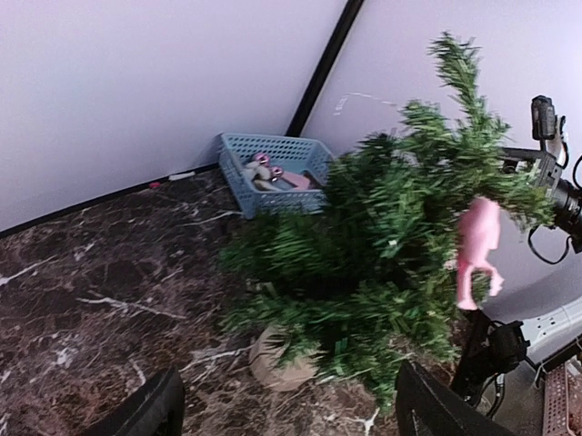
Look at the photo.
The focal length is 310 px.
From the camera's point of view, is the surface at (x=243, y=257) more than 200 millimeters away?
Yes.
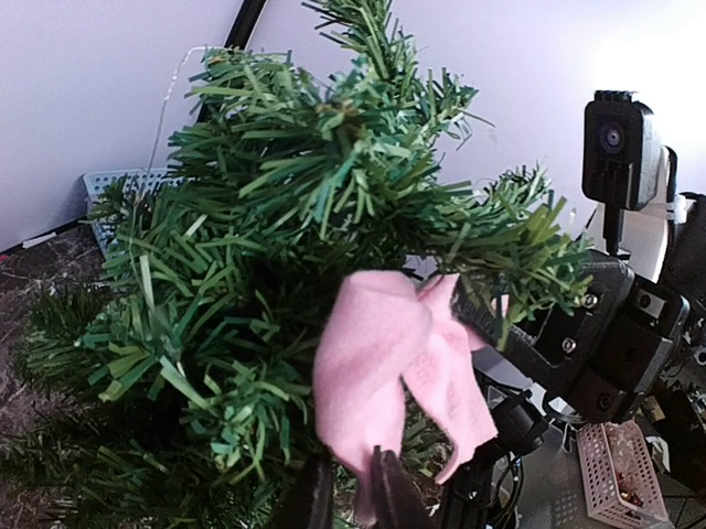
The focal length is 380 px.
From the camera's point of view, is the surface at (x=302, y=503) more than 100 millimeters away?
No.
